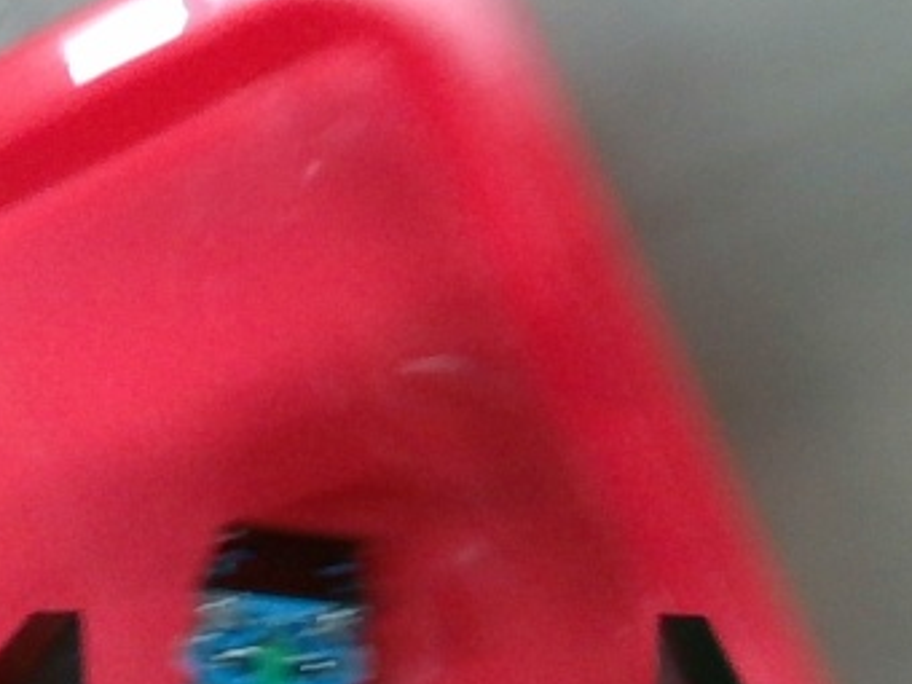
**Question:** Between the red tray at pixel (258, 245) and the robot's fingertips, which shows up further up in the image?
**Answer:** The red tray at pixel (258, 245) is further up in the image.

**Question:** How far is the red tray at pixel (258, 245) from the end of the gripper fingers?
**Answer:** About 3.4 inches straight-line.

